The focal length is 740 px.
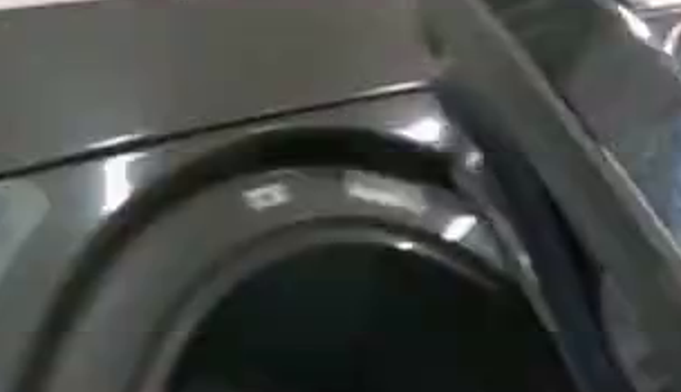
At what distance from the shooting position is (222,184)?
560 mm

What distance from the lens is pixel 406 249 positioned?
615 mm

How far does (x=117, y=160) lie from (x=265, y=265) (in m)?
0.129

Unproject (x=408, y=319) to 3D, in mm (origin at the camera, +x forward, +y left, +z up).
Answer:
(610, -56, -103)

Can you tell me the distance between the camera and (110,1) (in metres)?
0.592

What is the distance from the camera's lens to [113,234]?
1.590ft

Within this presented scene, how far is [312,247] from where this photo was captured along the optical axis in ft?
1.839

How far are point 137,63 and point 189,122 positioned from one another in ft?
0.199

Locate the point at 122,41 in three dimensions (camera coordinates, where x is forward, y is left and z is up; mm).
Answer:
(576, 169, 119)

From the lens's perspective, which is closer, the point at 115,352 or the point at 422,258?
the point at 115,352

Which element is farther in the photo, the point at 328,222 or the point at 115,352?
the point at 328,222

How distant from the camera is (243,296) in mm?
518

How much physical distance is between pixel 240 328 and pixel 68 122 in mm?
188

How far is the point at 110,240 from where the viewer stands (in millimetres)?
482

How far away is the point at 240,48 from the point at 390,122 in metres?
0.150

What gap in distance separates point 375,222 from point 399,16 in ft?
0.895

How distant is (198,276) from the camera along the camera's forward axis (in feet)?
1.642

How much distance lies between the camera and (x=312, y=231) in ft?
1.870

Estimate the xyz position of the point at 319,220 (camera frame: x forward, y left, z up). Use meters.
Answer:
(0.578, 0.017, -0.020)

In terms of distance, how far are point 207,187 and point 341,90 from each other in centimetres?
18.2
